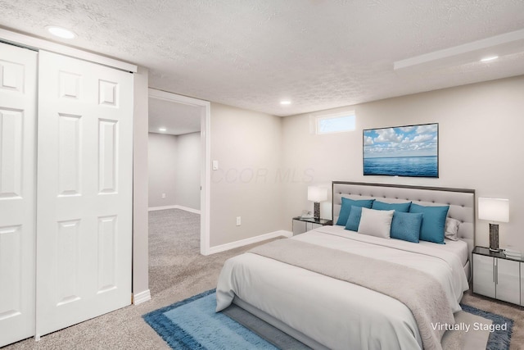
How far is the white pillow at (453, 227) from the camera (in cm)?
314.1
